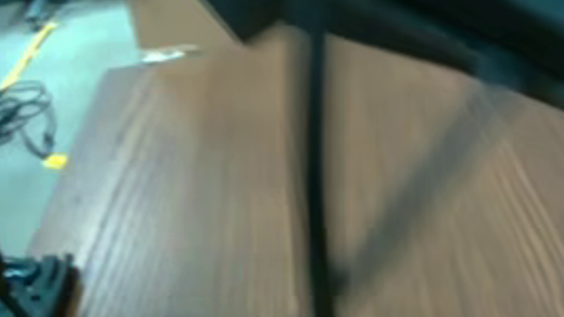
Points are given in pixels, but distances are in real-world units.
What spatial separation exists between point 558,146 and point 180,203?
0.320m

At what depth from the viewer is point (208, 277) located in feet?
1.732

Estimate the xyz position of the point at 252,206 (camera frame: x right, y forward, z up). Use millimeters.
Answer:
(-27, 597, -42)

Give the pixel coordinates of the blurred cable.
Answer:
(320, 246)

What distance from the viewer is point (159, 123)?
0.745 m

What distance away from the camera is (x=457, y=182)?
584 mm

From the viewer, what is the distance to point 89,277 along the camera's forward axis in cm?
54.6

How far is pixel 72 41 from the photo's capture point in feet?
10.575

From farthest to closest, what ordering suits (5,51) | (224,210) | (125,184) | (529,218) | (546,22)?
(5,51) > (125,184) > (224,210) > (529,218) > (546,22)

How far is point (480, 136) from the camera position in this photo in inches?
24.97

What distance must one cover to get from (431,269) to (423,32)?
0.415m

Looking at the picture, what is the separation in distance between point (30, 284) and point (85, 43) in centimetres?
283.2

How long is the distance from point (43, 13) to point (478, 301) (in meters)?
3.507

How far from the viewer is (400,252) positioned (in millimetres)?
523

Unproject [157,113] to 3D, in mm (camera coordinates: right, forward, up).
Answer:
(-142, 770, 51)

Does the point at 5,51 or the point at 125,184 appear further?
the point at 5,51

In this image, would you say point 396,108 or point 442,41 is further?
point 396,108

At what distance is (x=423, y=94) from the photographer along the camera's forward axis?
71.3cm
